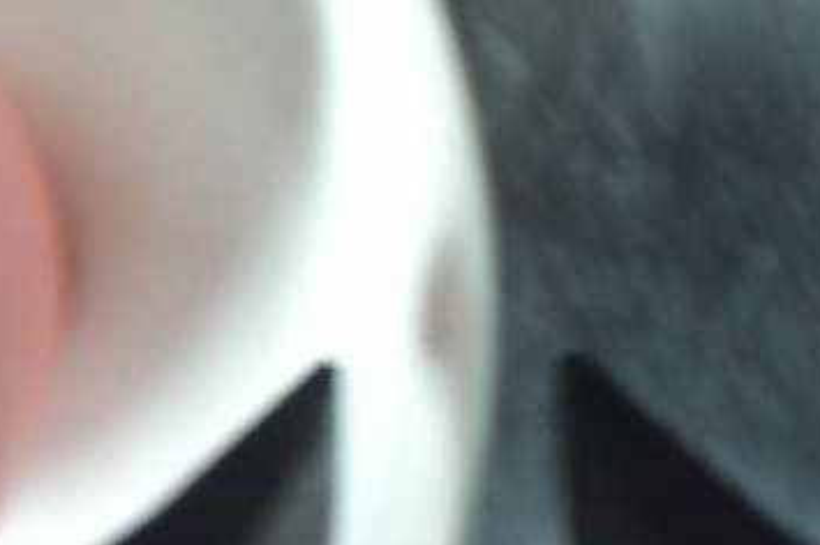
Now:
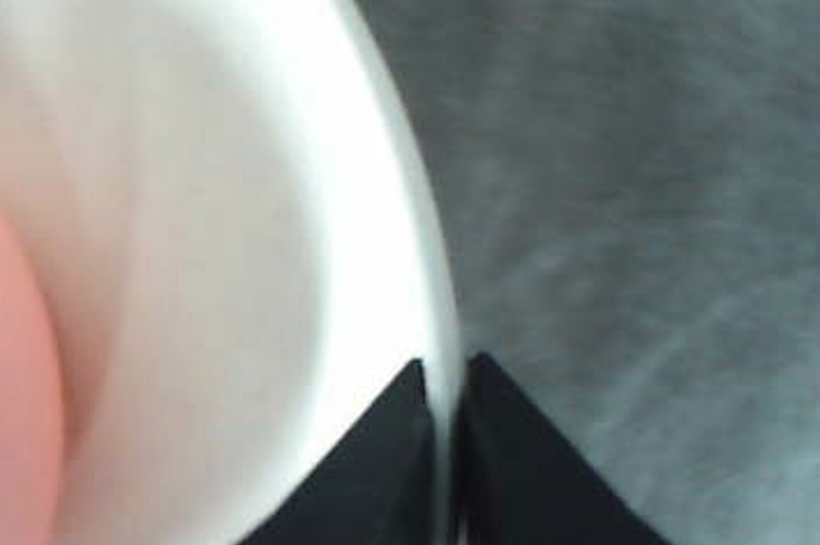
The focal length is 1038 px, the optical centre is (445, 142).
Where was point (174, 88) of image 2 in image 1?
out of view
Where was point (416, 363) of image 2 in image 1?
on the gripper
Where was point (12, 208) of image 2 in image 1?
out of view
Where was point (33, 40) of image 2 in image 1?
out of view
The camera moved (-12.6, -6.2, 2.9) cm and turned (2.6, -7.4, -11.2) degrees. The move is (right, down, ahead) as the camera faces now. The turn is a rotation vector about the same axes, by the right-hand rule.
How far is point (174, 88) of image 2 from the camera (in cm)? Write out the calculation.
Same point in image 1: out of view, so can't triangulate
Depth by eye ≈ 15.5 cm
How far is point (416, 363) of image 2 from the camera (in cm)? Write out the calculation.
Same point in image 1: it moves with the camera, so can't triangulate
Depth by eye ≈ 11.7 cm
